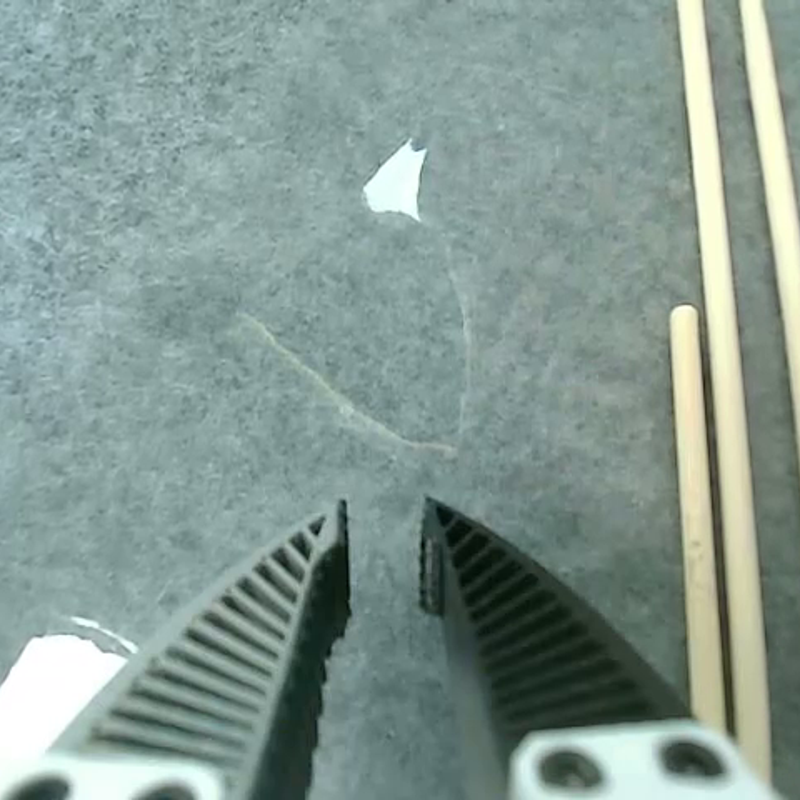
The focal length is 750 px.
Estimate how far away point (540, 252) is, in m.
0.172
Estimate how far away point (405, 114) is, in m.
0.183
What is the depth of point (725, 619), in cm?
14.6
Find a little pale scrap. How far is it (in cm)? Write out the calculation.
Position in the image: (399, 182)
Edges: (372, 175), (420, 180)
Span in the image = √((420 - 372)² + (180 - 175)²) = 48 px
Real span ≈ 1.1 cm
Distance = focal length · real span / span in the image = 750 · 1.1 / 48 = 17.2 cm
